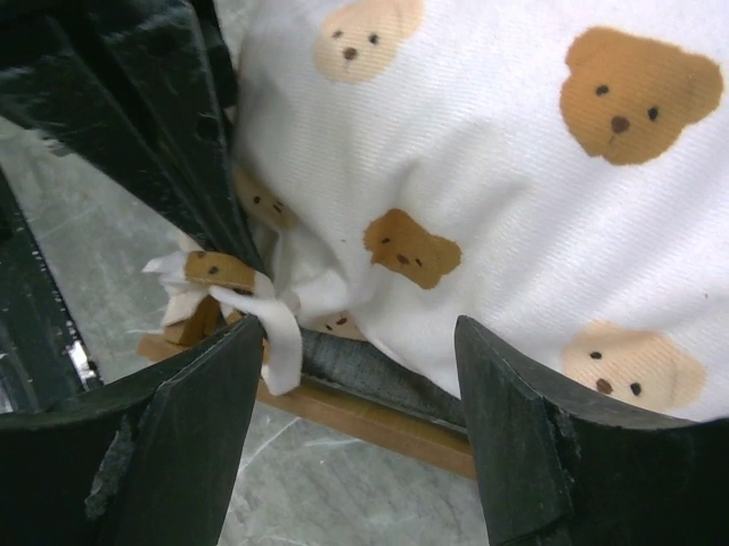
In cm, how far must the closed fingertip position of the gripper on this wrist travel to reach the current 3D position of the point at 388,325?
3.1

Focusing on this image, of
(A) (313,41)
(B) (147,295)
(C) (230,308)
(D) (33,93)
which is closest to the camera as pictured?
(D) (33,93)

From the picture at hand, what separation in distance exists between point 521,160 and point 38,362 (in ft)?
1.187

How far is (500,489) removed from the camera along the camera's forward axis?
9.6cm

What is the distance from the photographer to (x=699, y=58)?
11.7 cm

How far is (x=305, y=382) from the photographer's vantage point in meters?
0.214

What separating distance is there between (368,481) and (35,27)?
0.279 metres

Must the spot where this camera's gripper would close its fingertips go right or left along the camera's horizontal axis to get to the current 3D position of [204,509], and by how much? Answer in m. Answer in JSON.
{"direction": "left", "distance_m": 0.033}

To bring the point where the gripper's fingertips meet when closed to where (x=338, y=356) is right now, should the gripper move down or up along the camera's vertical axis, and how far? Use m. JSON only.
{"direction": "down", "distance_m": 0.025}

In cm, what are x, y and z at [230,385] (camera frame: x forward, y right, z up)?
(11.6, -3.7, -3.0)

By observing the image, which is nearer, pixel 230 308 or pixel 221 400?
pixel 221 400

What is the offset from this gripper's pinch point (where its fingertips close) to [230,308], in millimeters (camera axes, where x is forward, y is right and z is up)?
(31, -52, 3)

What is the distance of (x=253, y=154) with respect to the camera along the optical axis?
6.41 inches

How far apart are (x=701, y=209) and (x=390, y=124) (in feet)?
0.294

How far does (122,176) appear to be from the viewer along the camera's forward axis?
0.138m

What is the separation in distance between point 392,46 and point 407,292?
82mm

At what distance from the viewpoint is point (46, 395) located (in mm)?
319

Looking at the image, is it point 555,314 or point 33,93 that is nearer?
point 33,93

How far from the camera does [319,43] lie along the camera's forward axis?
0.148m

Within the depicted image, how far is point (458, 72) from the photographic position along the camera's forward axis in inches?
5.12

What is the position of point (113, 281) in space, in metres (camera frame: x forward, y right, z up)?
(0.332, -0.194, -0.008)

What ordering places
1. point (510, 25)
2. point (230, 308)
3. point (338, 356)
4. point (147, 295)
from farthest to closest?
point (147, 295), point (338, 356), point (230, 308), point (510, 25)

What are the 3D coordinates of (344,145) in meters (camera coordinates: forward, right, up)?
(0.141, -0.009, 0.039)

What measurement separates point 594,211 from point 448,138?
0.151 feet

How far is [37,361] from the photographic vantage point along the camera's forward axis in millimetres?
324

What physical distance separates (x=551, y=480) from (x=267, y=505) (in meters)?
0.274
